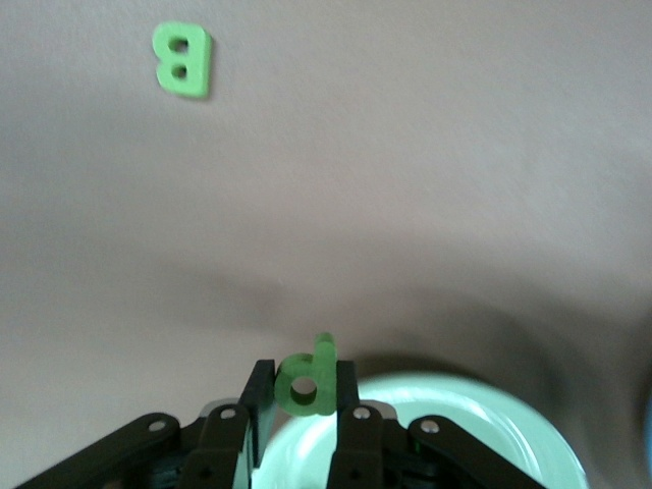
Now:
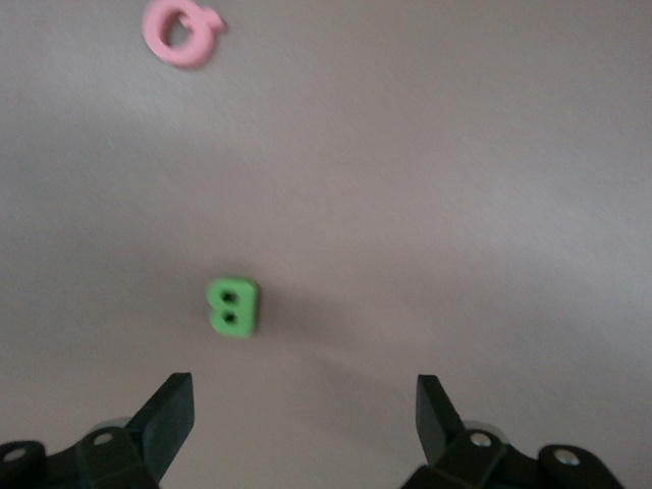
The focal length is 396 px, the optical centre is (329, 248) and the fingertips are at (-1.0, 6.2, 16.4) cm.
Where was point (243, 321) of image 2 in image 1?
[194, 76]
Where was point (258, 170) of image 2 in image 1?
out of view
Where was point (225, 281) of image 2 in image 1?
[175, 25]
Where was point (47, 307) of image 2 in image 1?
out of view
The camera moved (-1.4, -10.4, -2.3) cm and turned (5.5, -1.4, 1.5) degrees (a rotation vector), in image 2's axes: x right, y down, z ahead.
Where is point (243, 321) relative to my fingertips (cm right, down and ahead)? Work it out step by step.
Same point in image 1: (194, 76)
Lens distortion: small
With the camera's turn undone = (194, 76) rotated by (-5.5, 1.4, -1.5) degrees = (205, 124)
Disparity in y = 124 - 321 = -197 px
Pixels from centre = 124 - 248 = -124 px
Depth = (focal length * move down - pixels from centre * move ahead) / disparity = (396 * (-10.4) - (-124) * (-2.3)) / (-197) = (-4118.4 - 285.2) / (-197) = -4403.6 / (-197) = 22.4 cm
Right of the camera = (x - centre x) * depth / focal length = (243 - 329) * 22.4 / 396 = -4.9 cm
Down from the camera = (y - centre y) * depth / focal length = (321 - 248) * 22.4 / 396 = 4.1 cm
From the fingertips = (right, down, depth) - fingertips = (-4.9, 4.1, 22.4) - (-1.0, 6.2, 16.4) = (-3.9, -2.1, 6.0) cm
Between the fingers? no
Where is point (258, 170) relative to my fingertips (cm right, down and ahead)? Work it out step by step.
Same point in image 1: out of view, so can't triangulate
Estimated depth ~ 21.4 cm
Right of the camera = (x - centre x) * depth / focal length = (258 - 329) * 21.4 / 396 = -3.8 cm
Down from the camera = (y - centre y) * depth / focal length = (170 - 248) * 21.4 / 396 = -4.2 cm
From the fingertips = (right, down, depth) - fingertips = (-3.8, -4.2, 21.4) - (-1.0, 6.2, 16.4) = (-2.8, -10.4, 5.0) cm
Between the fingers? no
